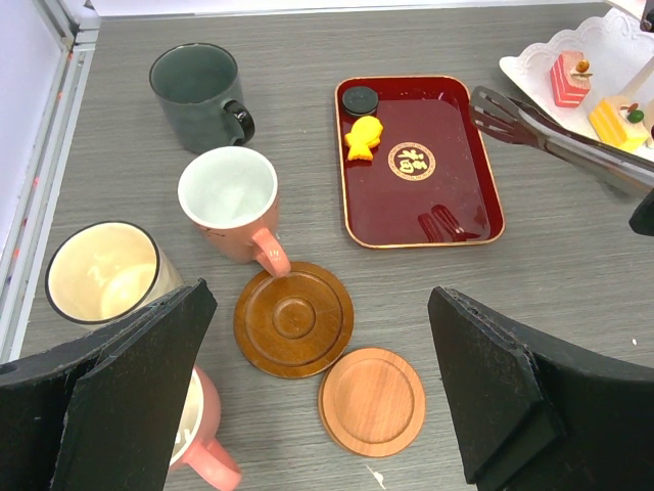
> In this wrist-cam shot, is the black round sweet near column 360, row 99 on the left or the right side of the fingers?
[A] right [B] left
[A] right
> L/R offset to the pink mug near column 196, row 449 from the tips?
[A] 81 millimeters right [B] 81 millimeters left
[B] 81 millimeters left
> Looking down the gripper's axis, how far ahead of the tips is the dark mug near column 194, row 77?
[A] 223 millimeters [B] 352 millimeters [C] 142 millimeters
[B] 352 millimeters
> If I wanted my jaws lined up with the cream mug near column 109, row 268, how far would I slide sideways?
[A] 191 millimeters right [B] 191 millimeters left
[B] 191 millimeters left
> Is the dark red tray near column 444, row 204 leftward or rightward of the gripper?
[A] right [B] left
[A] right
> is the dark mug near column 194, row 77 left of the jaws
[A] Yes [B] No
[A] Yes
